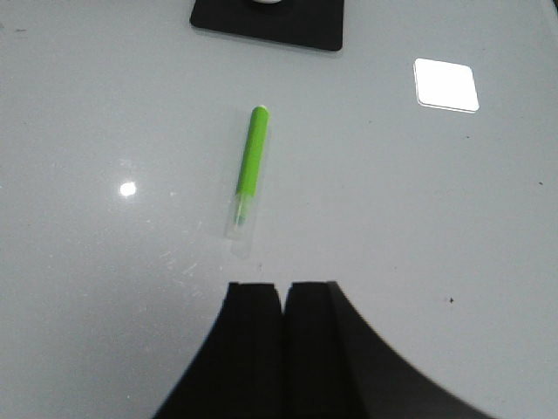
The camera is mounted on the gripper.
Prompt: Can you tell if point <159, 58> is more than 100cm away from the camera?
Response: no

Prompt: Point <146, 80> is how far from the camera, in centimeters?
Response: 40.8

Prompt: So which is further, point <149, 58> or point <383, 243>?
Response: point <149, 58>

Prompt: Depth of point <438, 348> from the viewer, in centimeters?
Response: 31.2

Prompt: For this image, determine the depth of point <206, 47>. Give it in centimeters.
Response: 44.0

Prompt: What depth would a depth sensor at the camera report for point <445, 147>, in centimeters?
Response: 41.2

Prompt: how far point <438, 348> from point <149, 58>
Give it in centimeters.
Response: 36.2

